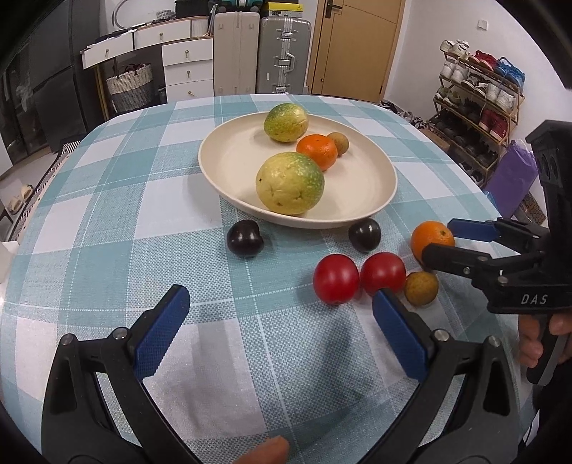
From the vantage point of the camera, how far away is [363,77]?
1912 millimetres

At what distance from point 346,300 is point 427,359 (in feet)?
0.259

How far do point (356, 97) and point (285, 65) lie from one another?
121.5 centimetres

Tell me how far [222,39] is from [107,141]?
53.61 inches

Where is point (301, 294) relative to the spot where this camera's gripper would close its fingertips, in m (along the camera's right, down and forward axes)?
(0.015, 0.014, 0.016)

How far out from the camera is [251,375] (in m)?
0.107

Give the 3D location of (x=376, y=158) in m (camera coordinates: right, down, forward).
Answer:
(0.116, -0.079, 0.238)

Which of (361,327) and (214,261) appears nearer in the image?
(361,327)

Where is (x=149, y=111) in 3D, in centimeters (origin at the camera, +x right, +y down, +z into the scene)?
(-25.8, -22.3, 34.0)

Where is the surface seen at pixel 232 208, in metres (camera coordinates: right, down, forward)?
(-0.042, -0.014, 0.192)

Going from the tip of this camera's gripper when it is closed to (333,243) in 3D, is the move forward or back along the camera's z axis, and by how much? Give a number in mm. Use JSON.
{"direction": "forward", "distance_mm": 48}

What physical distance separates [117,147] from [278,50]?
146.6 centimetres

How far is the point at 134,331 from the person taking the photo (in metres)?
0.062

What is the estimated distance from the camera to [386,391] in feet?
0.331

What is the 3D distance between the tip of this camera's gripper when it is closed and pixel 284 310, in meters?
0.024

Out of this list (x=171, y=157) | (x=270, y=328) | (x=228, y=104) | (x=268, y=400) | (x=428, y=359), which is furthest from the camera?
(x=228, y=104)

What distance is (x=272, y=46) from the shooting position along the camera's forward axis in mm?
1158

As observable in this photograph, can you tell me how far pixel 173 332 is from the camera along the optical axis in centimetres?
8.3

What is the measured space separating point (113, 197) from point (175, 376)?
18.5 centimetres

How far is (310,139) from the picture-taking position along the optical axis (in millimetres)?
219

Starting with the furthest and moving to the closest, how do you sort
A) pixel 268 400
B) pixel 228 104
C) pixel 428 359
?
pixel 228 104 → pixel 268 400 → pixel 428 359

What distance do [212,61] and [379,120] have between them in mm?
1355

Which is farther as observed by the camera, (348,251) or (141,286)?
(348,251)

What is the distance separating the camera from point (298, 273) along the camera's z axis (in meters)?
0.157

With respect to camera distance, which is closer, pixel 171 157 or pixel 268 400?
pixel 268 400

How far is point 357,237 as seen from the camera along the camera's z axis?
0.545 feet

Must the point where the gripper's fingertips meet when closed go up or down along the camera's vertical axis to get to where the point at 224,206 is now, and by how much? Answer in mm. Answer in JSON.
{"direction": "up", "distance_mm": 51}
